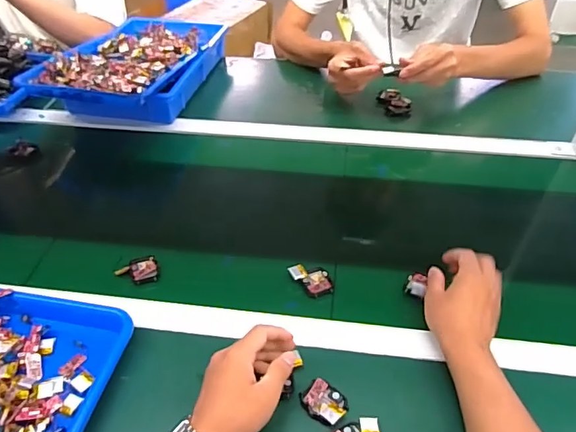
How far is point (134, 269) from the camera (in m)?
0.628
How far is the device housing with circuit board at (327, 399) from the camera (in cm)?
49.7
